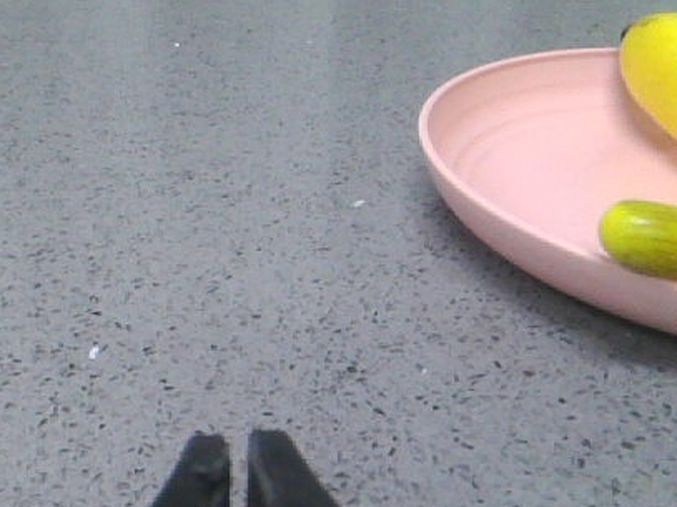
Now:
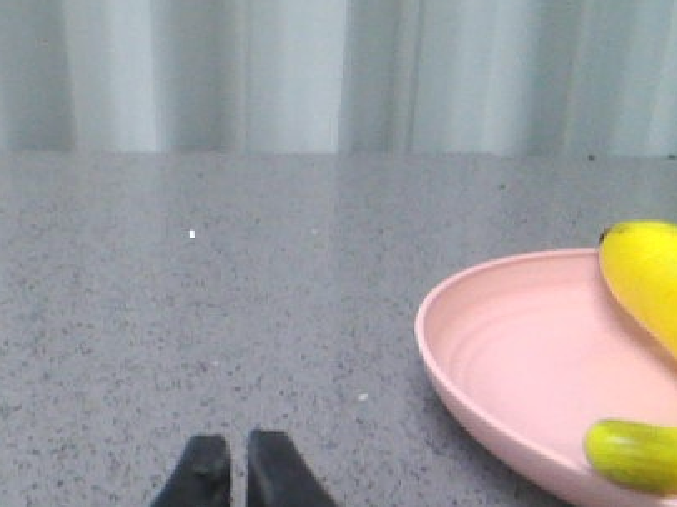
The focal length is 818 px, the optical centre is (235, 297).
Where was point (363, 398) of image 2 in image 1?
[359, 203]
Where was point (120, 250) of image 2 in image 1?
[99, 60]
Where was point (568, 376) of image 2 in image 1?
[577, 180]
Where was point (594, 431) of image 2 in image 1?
[612, 213]
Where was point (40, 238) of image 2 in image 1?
[13, 48]
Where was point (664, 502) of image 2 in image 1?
out of view
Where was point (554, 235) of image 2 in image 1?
[568, 44]
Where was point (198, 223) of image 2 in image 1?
[184, 34]
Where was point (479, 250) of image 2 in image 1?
[487, 59]
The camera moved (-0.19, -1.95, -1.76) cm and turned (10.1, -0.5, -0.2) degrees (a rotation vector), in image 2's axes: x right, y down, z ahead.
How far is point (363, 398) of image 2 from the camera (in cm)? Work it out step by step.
Same point in image 1: (359, 203)
Lens distortion: small
Without the rotation = (359, 203) rotated by (-10.1, 0.5, 0.2) degrees = (366, 348)
Parallax in y = 348 - 398 = -50 px
Pixels from centre = 348 - 297 = 51 px
Depth = (focal length * move down - pixels from centre * move ahead) / parallax = (818 * (-1.95) - 51 * (-1.76)) / (-50) = (-1595.1 - (-89.76)) / (-50) = -1505.34 / (-50) = 30.1 cm
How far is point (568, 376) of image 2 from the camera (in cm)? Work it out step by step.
Same point in image 1: (577, 180)
Lens distortion: small
Without the rotation = (577, 180) rotated by (-10.1, 0.5, 0.2) degrees = (582, 326)
Parallax in y = 326 - 376 = -50 px
Pixels from centre = 326 - 297 = 29 px
Depth = (focal length * move down - pixels from centre * move ahead) / parallax = (818 * (-1.95) - 29 * (-1.76)) / (-50) = (-1595.1 - (-51.04)) / (-50) = -1544.06 / (-50) = 30.9 cm
